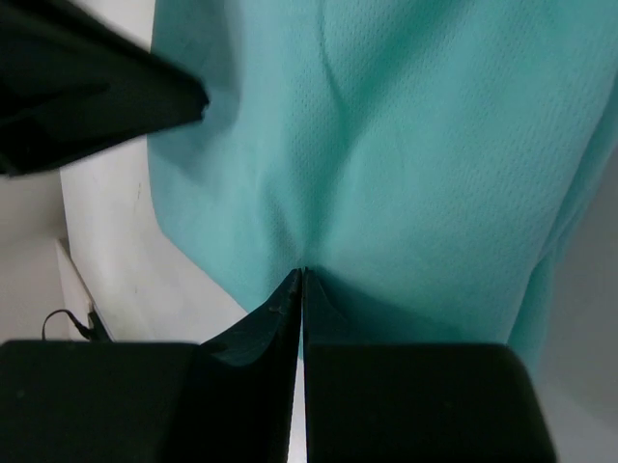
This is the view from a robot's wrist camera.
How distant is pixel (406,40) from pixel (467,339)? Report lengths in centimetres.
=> approx. 8.9cm
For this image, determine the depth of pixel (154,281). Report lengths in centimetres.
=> approx. 36.7cm
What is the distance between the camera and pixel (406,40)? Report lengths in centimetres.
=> approx. 10.8cm
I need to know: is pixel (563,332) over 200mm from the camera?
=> no
